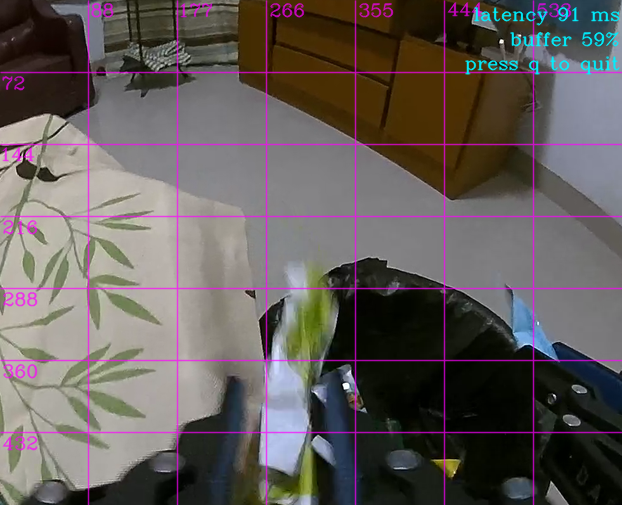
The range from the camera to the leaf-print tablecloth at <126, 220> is 7.2 inches.
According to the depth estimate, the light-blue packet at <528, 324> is 6.6 inches from the camera.
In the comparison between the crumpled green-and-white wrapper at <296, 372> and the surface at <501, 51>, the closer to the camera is the crumpled green-and-white wrapper at <296, 372>.
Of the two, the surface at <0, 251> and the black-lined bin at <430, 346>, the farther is the black-lined bin at <430, 346>.
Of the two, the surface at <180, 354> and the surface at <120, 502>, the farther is the surface at <180, 354>.
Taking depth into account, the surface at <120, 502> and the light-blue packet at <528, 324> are 7.2 inches apart.
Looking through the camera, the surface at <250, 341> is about 6.9 inches away.
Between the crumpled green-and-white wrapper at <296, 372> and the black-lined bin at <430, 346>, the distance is 9.1 inches.
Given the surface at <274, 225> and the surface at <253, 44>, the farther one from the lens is the surface at <253, 44>.
